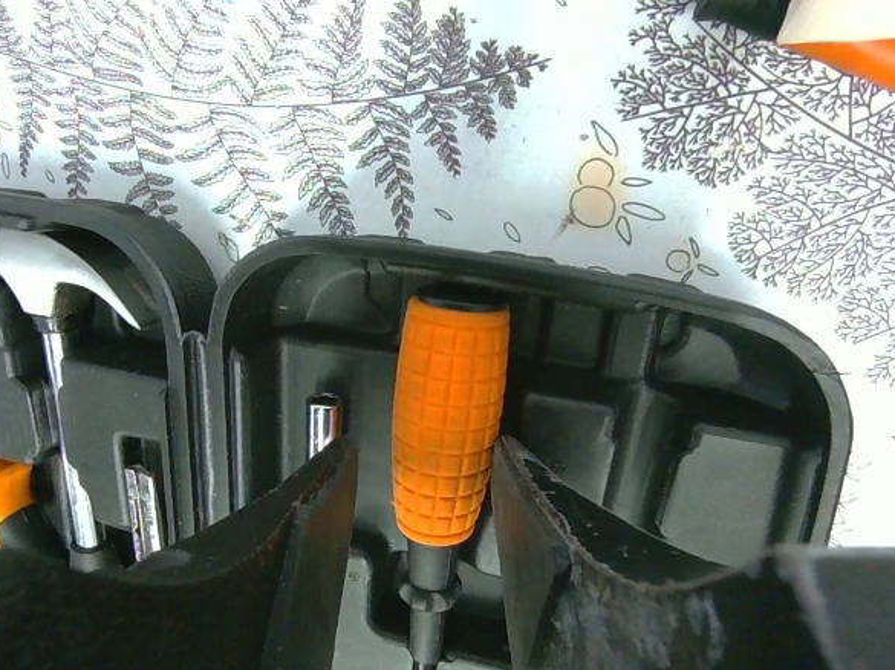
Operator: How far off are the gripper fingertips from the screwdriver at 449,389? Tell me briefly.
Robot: I estimate 0.023 m.
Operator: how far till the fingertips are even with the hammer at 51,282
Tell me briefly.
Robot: Approx. 0.041 m.
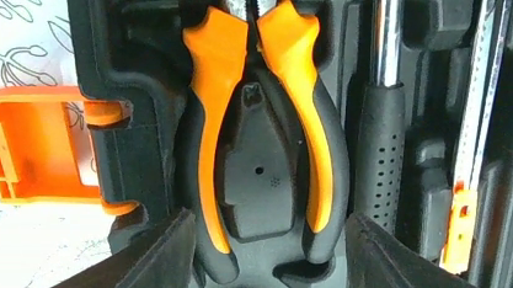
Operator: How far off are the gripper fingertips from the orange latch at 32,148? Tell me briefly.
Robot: I estimate 0.078 m.
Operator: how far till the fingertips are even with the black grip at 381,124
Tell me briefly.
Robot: Approx. 0.032 m.
